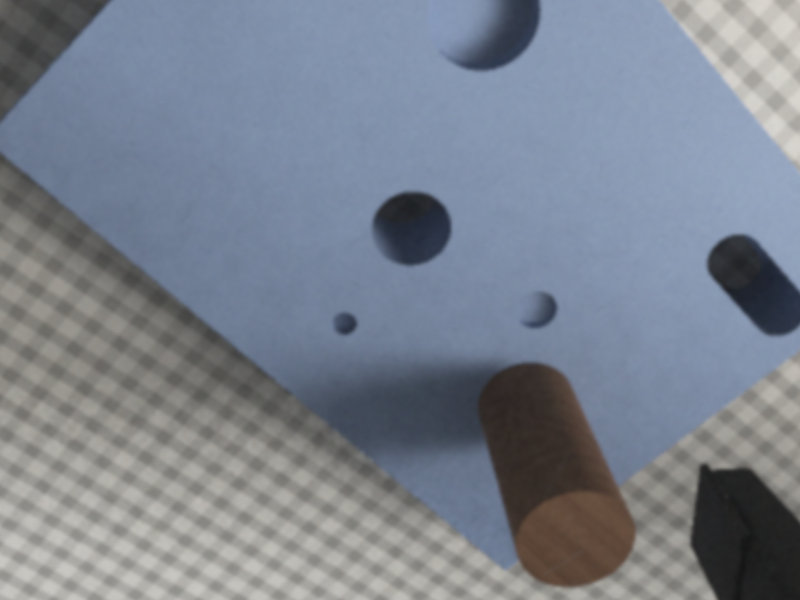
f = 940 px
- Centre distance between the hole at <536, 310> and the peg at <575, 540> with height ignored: 26 mm
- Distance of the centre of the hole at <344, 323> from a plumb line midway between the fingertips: 23 mm
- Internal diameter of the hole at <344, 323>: 6 mm
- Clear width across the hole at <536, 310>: 10 mm
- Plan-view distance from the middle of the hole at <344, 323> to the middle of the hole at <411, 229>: 28 mm
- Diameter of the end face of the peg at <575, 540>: 24 mm
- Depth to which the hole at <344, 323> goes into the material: 4 mm
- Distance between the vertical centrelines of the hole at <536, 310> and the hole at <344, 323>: 45 mm
